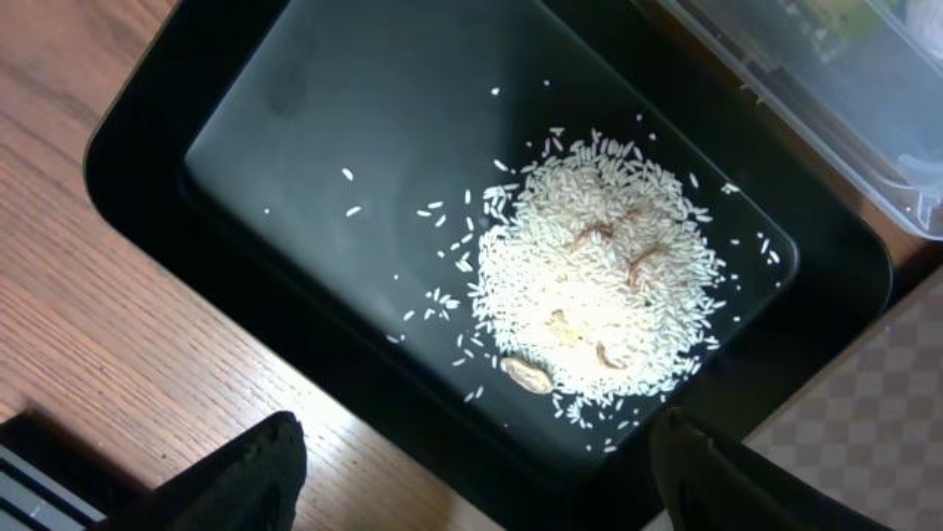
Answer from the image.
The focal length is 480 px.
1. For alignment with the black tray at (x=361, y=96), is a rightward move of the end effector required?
no
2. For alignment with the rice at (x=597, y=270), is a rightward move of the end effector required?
yes
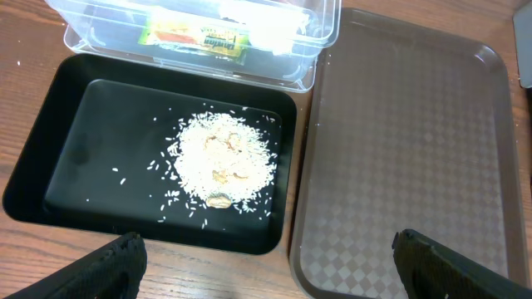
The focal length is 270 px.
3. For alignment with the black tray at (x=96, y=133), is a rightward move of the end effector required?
no
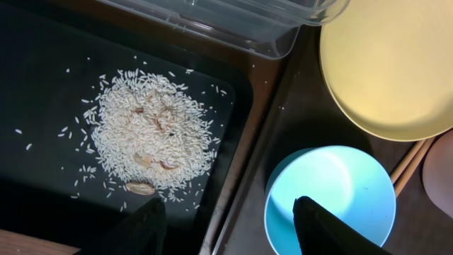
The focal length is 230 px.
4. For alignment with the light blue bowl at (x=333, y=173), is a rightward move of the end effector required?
yes
